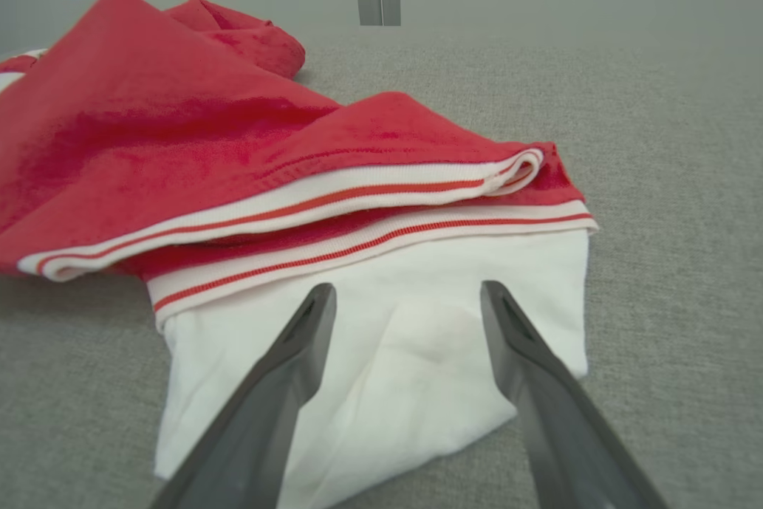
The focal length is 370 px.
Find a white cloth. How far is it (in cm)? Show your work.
Position in the image: (408, 400)
Endpoints: (348, 265), (403, 471)
Span in pixels = sqrt((403 - 348)^2 + (471 - 265)^2) = 213 px
Real span ≈ 6.8 cm
Depth = focal length * real span / span in pixels = 370 * 6.8 / 213 = 11.8 cm
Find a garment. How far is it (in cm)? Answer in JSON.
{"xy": [136, 155], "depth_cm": 14.7}
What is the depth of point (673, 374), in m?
0.110
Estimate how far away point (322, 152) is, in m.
0.132
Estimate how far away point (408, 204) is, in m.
0.133
